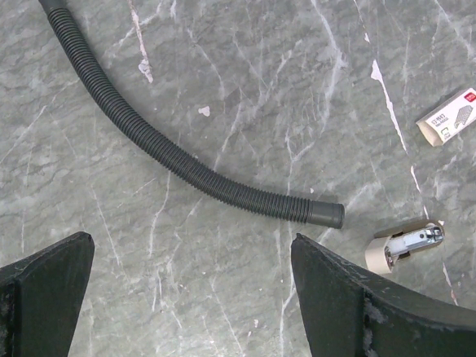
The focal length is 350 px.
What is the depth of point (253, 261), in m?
0.358
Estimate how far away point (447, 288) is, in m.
0.342
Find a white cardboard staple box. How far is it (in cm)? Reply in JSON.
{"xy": [443, 122], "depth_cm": 32.8}
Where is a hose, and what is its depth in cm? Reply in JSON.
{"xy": [290, 208], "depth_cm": 33.4}
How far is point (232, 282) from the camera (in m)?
0.359
